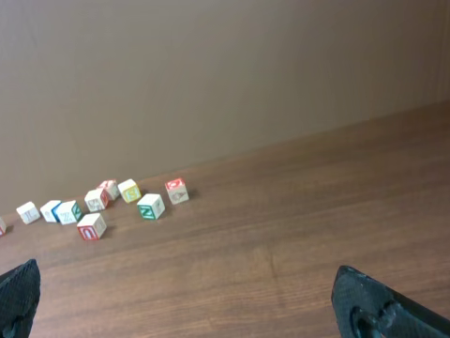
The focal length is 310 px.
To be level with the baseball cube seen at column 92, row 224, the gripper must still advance 31.7 centimetres.
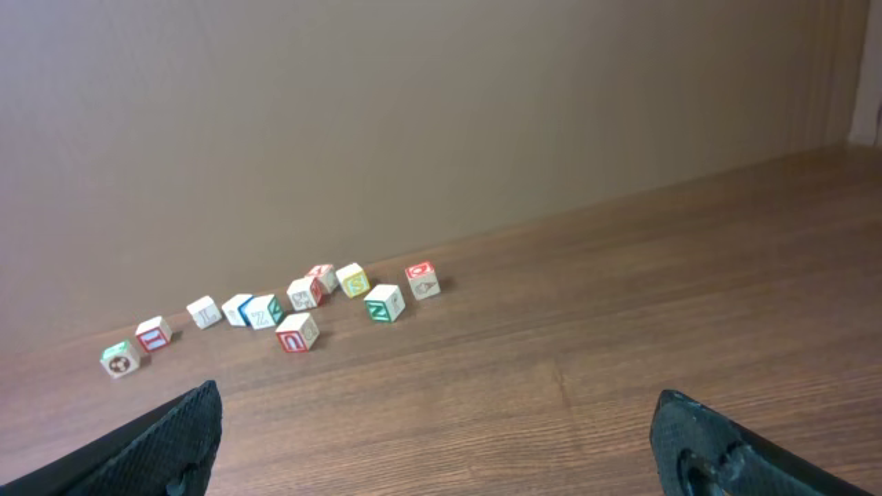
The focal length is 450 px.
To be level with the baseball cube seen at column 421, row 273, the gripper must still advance 37.1 centimetres.
